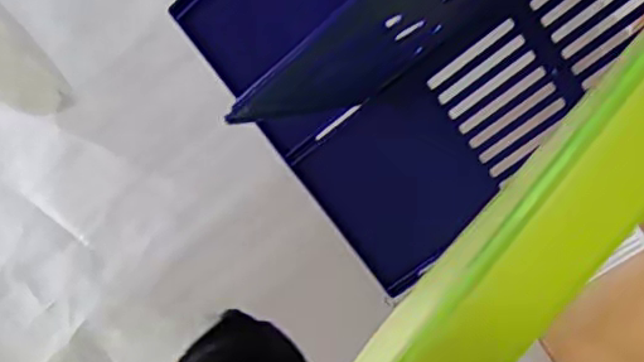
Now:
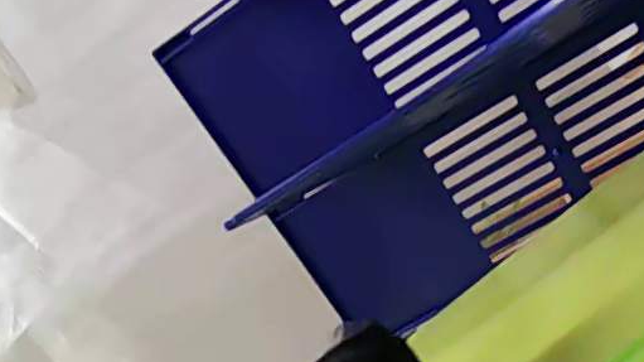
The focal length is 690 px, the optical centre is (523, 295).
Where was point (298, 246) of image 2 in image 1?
[320, 195]
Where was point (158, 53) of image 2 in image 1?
[173, 10]
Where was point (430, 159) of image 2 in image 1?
[434, 91]
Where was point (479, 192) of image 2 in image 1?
[484, 120]
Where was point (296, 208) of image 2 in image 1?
[310, 151]
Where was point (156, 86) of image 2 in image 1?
[187, 81]
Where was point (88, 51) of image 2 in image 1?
[122, 52]
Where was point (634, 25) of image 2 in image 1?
out of view
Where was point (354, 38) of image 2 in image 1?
out of view
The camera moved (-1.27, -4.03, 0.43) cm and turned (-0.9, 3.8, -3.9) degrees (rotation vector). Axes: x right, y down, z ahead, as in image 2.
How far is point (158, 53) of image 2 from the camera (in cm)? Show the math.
Match in image 1: (173, 10)
Lens distortion: small
Corrected for the turn = (173, 10) rotated by (0.9, -3.8, 3.9) degrees = (132, -39)
Parallax in y = -39 - 53 = -92 px
Pixels from centre = -39 - 295 = -334 px
Depth = (focal length * move down - pixels from centre * move ahead) / parallax = (690 * (-4.03) - (-334) * 0.43) / (-92) = (-2780.7 - (-143.62)) / (-92) = -2637.08 / (-92) = 28.7 cm
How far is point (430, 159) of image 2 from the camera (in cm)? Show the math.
Match in image 1: (434, 91)
Lens distortion: small
Corrected for the turn = (434, 91) rotated by (0.9, -3.8, 3.9) degrees = (401, 70)
Parallax in y = 70 - 159 = -89 px
Pixels from centre = 70 - 295 = -225 px
Depth = (focal length * move down - pixels from centre * move ahead) / parallax = (690 * (-4.03) - (-225) * 0.43) / (-89) = (-2780.7 - (-96.75)) / (-89) = -2683.95 / (-89) = 30.2 cm
